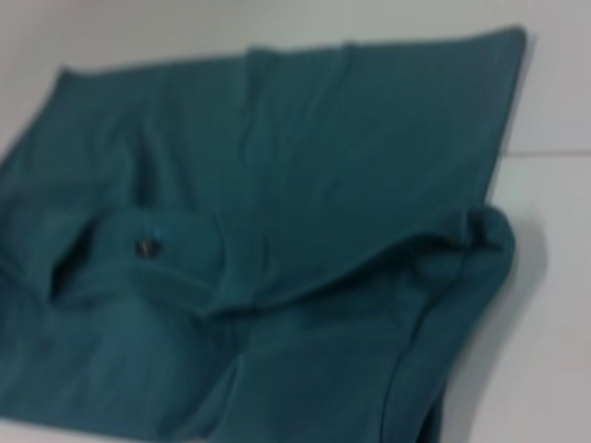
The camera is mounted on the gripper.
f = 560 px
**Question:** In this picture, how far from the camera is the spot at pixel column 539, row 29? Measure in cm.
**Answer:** around 47 cm

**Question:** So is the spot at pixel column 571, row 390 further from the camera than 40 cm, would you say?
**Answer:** nope

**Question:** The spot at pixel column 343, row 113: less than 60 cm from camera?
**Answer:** yep

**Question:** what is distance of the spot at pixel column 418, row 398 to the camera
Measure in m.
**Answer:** around 0.31 m

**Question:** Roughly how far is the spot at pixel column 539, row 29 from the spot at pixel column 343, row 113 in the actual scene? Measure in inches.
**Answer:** around 7 in

